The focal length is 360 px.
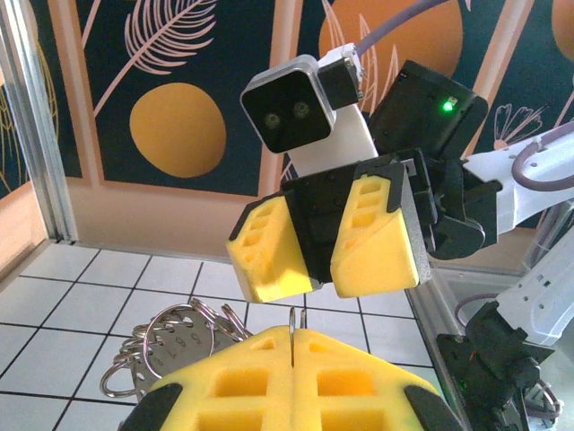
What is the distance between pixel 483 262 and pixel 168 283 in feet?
2.20

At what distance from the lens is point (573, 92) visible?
0.60 meters

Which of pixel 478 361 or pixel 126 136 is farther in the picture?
pixel 126 136

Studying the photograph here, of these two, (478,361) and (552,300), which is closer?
(552,300)

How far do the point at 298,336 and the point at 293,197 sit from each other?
128 millimetres

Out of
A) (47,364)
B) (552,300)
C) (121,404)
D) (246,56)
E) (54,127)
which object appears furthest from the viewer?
(54,127)

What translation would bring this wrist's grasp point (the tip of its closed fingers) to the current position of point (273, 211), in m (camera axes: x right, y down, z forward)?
(-0.008, -0.037, 0.094)

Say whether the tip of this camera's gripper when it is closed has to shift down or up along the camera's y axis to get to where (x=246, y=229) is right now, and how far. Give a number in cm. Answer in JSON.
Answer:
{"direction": "up", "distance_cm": 2.8}

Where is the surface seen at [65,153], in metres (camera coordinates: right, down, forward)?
(-0.424, -0.122, 0.677)

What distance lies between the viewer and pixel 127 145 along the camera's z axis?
66.8cm

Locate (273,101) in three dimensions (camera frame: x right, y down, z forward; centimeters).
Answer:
(-0.7, -6.2, 19.1)

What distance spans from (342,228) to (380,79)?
52.6 centimetres

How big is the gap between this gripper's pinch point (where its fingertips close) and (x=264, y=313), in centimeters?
52.4

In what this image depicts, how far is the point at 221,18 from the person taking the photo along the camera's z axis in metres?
0.56

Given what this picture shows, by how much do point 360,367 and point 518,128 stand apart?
72.6cm

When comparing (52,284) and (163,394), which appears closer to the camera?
(163,394)

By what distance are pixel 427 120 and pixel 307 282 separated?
0.461ft

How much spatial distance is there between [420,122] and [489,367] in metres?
0.38

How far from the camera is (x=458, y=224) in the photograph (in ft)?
0.88

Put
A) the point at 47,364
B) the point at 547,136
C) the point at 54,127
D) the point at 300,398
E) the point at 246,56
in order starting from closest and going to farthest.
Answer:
the point at 300,398 < the point at 547,136 < the point at 47,364 < the point at 246,56 < the point at 54,127

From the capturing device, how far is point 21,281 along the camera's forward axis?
1.941ft

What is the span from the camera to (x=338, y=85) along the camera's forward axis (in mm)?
185

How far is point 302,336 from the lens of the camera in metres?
0.09

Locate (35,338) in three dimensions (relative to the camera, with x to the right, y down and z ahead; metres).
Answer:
(-0.359, 0.174, 0.505)

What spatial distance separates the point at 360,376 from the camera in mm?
71

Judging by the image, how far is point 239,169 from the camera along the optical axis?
0.69 meters

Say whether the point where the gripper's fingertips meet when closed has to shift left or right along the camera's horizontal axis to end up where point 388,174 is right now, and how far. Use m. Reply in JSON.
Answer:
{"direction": "right", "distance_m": 0.048}
